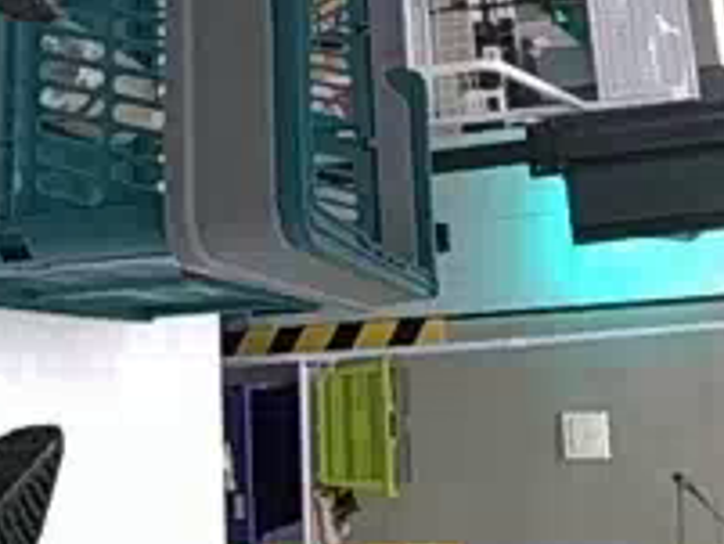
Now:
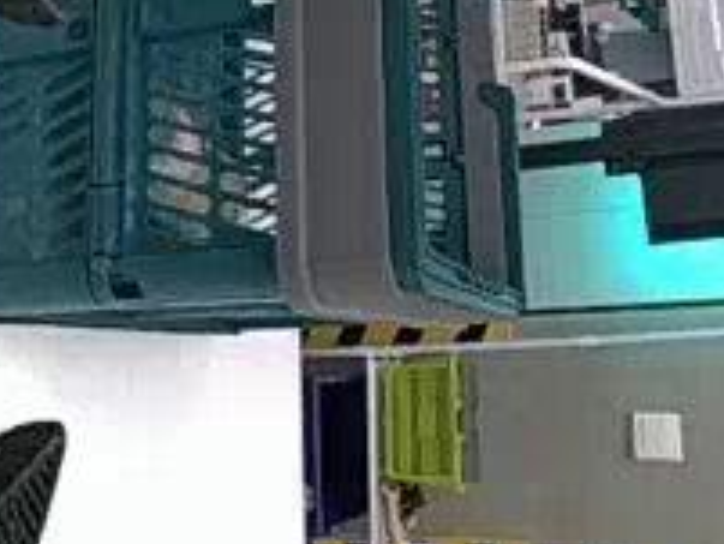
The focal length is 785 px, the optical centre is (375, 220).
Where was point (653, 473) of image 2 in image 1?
[582, 472]
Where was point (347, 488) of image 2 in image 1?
[280, 496]
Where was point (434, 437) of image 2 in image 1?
[366, 441]
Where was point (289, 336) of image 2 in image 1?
[206, 325]
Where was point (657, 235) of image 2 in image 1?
[580, 235]
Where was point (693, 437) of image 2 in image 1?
[620, 436]
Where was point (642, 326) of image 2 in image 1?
[570, 327]
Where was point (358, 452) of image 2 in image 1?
[290, 459]
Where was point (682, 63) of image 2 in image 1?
[603, 69]
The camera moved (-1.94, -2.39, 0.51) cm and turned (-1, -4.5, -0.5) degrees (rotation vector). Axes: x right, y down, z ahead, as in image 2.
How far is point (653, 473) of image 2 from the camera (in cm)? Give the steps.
In image 1: (582, 472)
Lens distortion: small
With the camera's turn undone = (582, 472) rotated by (1, 4.5, 0.5) degrees = (646, 465)
Parallax in y = 465 - 473 = -8 px, too small to triangulate
Estimated depth ≈ 208.7 cm
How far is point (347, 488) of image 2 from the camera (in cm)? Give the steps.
In image 1: (280, 496)
Lens distortion: small
With the camera's turn undone = (280, 496) rotated by (1, 4.5, 0.5) degrees = (340, 478)
Parallax in y = 478 - 488 = -10 px
Pixels from centre = 478 - 220 = 258 px
Depth = (focal length * move down - pixels from centre * move ahead) / parallax = (785 * (-2.39) - 258 * 0.51) / (-10) = (-1876.15 - 131.58) / (-10) = -2007.73 / (-10) = 200.8 cm
